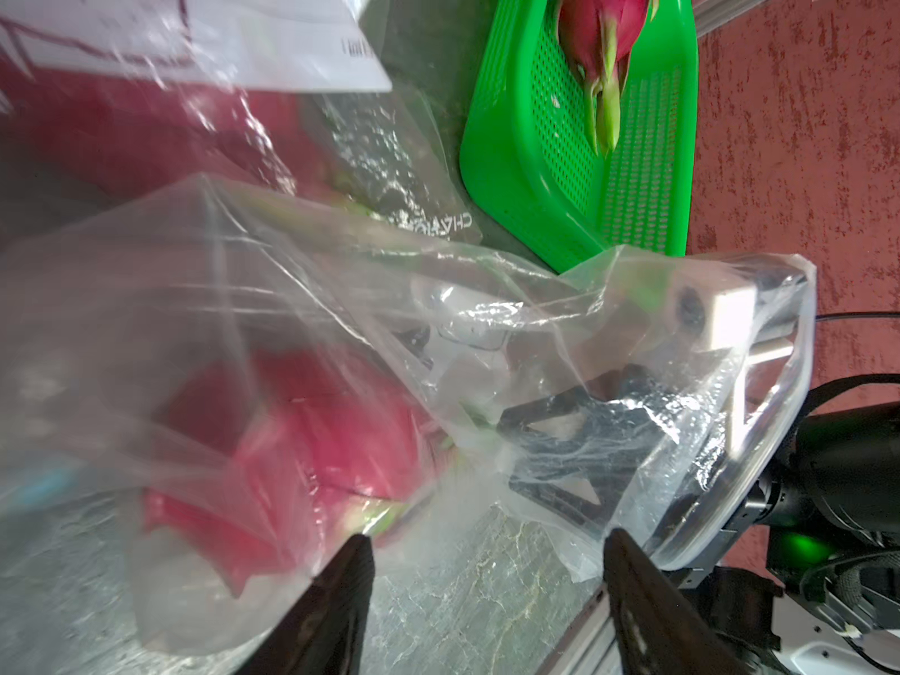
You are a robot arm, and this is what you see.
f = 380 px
1. I'd like to know the vertical offset, gripper frame, from my fingers' line to the green perforated basket at column 524, row 127. (in inches) Tell me briefly.
I'd say 3.5 inches up.
2. How far ahead along the tool axis is the green perforated basket at column 524, row 127 from the TCP? (in inches) Tell me briefly.
6.9 inches.
3. Is the green perforated basket at column 524, row 127 further left than the gripper is? (Y/N)
N
